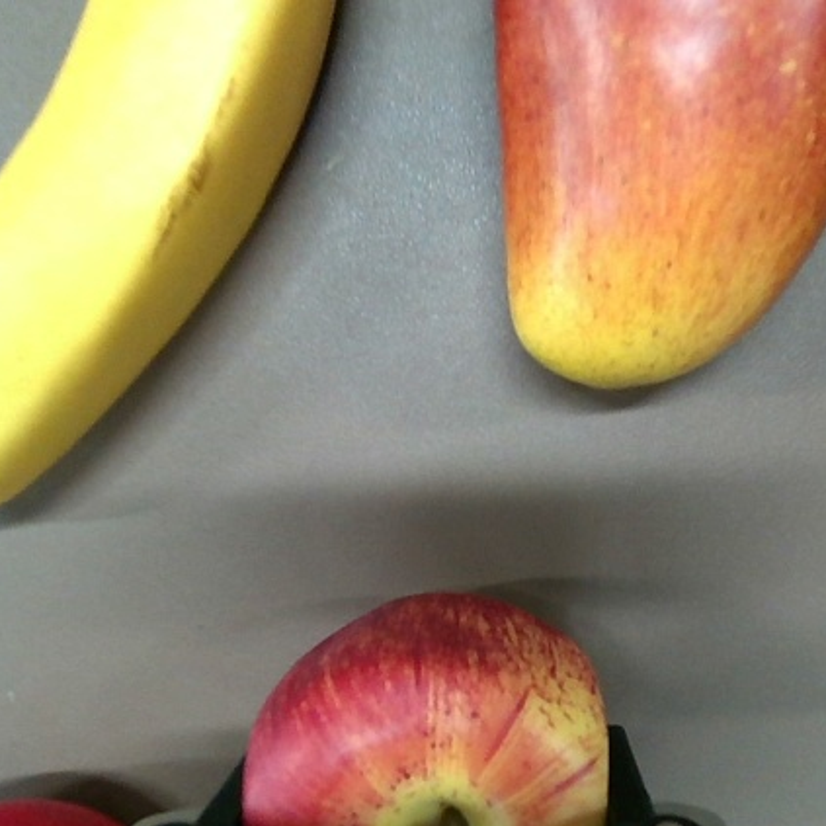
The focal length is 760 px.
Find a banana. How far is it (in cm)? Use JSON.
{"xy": [129, 190], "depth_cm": 12.6}
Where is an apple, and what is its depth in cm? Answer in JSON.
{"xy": [426, 776], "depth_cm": 12.2}
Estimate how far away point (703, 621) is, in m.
0.176
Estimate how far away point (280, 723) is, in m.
0.127
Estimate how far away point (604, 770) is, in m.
0.127
